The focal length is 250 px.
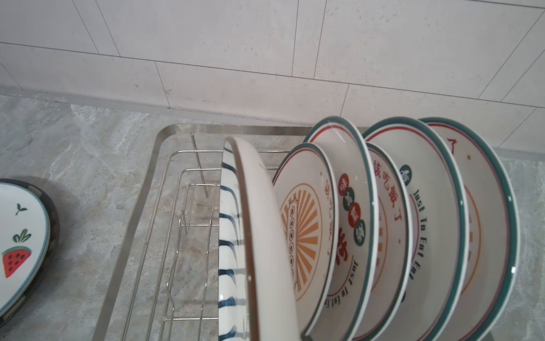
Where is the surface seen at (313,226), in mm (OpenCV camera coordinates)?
(36, 48, 220)

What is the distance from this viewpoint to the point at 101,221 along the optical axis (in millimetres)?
361

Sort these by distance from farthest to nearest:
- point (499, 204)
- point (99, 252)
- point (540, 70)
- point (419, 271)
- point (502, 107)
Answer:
point (502, 107) → point (540, 70) → point (99, 252) → point (419, 271) → point (499, 204)

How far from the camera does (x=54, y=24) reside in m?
0.450

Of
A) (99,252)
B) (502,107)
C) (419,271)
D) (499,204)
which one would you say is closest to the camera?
(499,204)

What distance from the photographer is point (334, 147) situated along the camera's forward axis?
22.5cm

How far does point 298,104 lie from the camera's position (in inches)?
19.30

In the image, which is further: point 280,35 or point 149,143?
point 149,143

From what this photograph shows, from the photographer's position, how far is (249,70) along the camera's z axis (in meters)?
0.459

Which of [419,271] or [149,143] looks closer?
[419,271]

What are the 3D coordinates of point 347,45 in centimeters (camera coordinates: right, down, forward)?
(11.3, -17.1, 40.7)

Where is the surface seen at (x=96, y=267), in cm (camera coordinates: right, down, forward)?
(-22.7, 11.8, 32.2)

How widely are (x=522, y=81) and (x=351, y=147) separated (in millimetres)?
401

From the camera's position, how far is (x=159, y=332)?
27.8cm

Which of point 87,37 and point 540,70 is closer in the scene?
point 540,70

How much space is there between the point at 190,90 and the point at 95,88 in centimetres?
19.4

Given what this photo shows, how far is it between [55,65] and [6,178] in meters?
0.214

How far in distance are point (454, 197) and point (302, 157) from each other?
0.135 m

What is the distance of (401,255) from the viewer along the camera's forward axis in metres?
0.171

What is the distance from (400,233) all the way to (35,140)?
56.9cm

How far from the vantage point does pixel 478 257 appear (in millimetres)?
169

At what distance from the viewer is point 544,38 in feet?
1.187

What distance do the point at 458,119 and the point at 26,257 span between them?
26.67 inches
